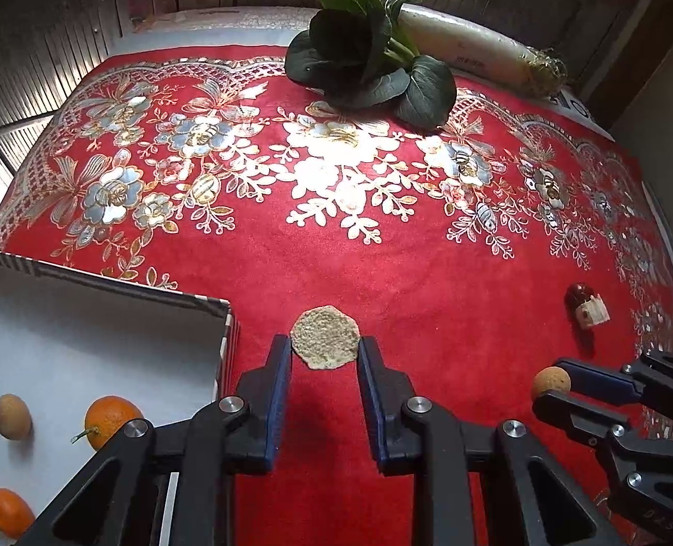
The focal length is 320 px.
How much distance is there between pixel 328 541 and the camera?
0.12 meters

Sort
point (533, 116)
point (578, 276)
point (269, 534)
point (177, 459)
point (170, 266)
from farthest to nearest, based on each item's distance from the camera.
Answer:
point (533, 116) > point (578, 276) > point (170, 266) > point (269, 534) > point (177, 459)

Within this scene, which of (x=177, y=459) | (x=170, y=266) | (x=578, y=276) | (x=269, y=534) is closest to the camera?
(x=177, y=459)

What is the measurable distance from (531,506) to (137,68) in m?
0.42

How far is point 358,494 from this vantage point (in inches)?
5.26

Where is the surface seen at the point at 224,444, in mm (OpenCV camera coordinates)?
(-26, 41, 64)

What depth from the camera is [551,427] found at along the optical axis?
0.533ft

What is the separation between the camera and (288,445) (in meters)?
0.14

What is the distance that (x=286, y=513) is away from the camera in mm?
124

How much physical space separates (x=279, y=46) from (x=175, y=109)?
0.497 feet

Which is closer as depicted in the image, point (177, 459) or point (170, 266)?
point (177, 459)

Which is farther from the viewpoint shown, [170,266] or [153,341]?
[170,266]

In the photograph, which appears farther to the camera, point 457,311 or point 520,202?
point 520,202

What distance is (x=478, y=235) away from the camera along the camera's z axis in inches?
8.41

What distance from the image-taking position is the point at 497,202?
23.3cm

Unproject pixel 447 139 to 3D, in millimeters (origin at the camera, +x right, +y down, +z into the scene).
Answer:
(99, -117, 251)

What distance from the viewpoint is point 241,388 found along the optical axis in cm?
8.7

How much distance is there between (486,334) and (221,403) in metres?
0.17

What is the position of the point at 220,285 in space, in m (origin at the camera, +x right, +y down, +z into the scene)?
(-0.064, 0.007, 0.168)

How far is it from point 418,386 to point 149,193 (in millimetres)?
207

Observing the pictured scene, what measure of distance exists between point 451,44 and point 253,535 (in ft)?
1.55

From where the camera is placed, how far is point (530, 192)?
0.25 m

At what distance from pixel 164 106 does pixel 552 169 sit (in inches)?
15.28
